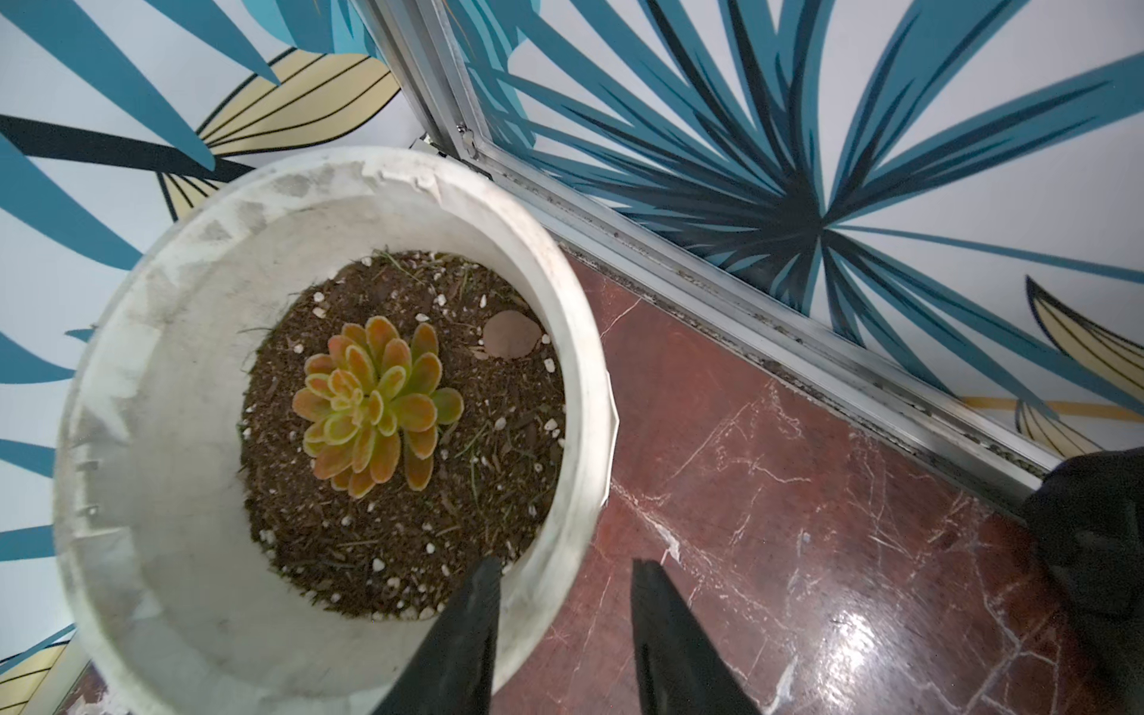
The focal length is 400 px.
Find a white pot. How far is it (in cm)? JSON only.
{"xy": [204, 636], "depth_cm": 12.2}
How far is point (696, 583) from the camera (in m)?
0.230
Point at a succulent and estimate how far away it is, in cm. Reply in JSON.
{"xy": [371, 393], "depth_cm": 14.0}
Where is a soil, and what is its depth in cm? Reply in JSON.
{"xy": [379, 555], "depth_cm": 15.3}
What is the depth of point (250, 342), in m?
0.168
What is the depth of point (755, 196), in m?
0.229
